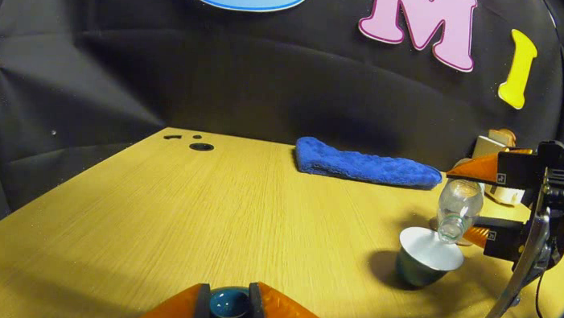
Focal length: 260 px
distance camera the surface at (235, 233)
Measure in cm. Roughly 26.3 cm from the viewpoint.
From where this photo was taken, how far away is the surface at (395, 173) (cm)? 52.8 cm, roughly.
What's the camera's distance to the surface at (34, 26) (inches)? Somewhere near 12.9 in.
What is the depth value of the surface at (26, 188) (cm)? About 40.6 cm from the camera.
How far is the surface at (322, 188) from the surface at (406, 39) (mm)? The distance is about 446 mm.
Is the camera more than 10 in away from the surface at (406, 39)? Yes.
